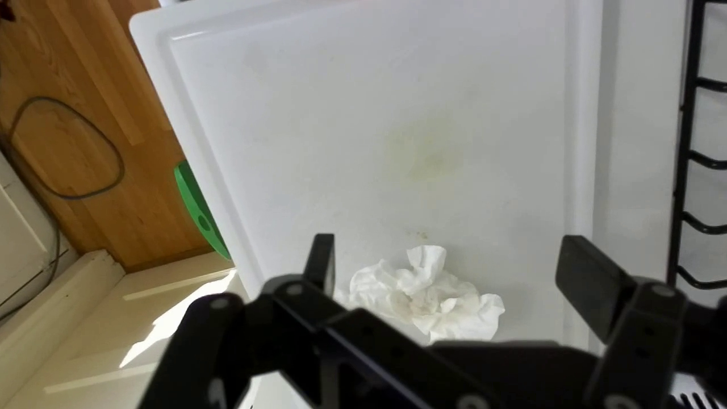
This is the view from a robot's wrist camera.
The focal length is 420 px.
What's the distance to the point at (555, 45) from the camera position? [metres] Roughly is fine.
0.25 metres
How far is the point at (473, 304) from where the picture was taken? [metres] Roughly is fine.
0.32 metres
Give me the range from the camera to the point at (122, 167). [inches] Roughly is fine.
55 inches
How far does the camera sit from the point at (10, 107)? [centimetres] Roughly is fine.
131 centimetres
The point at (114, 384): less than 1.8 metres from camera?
yes
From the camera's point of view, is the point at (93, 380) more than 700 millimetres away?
yes
